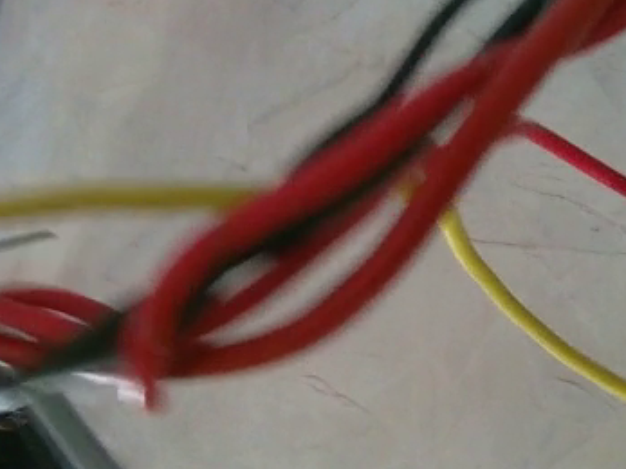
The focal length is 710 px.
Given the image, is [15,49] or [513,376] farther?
[15,49]

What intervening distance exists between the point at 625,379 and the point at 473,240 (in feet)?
0.195

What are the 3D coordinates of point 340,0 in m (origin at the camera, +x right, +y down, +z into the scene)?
(0.011, -0.087, 0.273)

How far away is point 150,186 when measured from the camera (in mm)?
356

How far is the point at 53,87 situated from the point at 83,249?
14.4 cm

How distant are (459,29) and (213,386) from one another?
16.3 cm

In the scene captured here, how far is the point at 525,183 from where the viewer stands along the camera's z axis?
0.193m

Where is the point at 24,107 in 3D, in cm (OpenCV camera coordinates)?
(-20.5, -9.0, 52.7)

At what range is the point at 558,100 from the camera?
19.1 cm

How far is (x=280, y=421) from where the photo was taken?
0.820 feet

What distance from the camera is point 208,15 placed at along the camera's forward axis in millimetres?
349

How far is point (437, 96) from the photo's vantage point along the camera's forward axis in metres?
0.065

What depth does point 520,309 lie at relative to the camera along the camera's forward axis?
0.598 feet

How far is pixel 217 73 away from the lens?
0.331 metres

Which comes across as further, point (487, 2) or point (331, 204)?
point (487, 2)

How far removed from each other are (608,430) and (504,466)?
0.031m

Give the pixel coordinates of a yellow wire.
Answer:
[610,379]

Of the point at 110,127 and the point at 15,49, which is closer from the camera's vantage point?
the point at 110,127
